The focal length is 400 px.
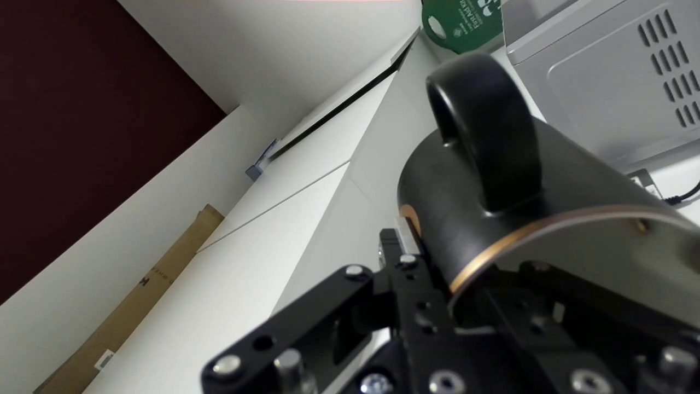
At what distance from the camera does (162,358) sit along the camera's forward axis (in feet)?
2.339

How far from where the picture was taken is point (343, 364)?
0.380ft

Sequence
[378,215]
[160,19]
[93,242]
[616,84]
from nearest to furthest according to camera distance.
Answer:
[616,84] → [378,215] → [93,242] → [160,19]

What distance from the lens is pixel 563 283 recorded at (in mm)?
114

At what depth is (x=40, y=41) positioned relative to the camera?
4.613 ft

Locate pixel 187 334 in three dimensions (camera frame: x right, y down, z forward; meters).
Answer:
(-0.293, 0.245, 0.713)

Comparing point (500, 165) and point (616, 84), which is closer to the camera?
point (500, 165)

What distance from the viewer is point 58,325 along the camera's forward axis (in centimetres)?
104.7

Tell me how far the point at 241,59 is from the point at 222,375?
176.5 centimetres

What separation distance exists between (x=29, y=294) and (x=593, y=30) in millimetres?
1350

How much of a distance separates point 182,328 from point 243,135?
1.073m

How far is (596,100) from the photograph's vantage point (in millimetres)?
570

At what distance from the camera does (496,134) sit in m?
0.112

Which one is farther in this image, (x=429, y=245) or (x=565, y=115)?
(x=565, y=115)

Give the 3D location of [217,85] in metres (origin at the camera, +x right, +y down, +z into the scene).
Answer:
(-0.597, -0.511, 1.788)

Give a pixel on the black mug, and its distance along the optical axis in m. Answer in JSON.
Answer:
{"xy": [563, 180], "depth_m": 0.120}

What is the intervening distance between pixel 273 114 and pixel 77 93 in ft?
2.409

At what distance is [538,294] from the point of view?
115 millimetres
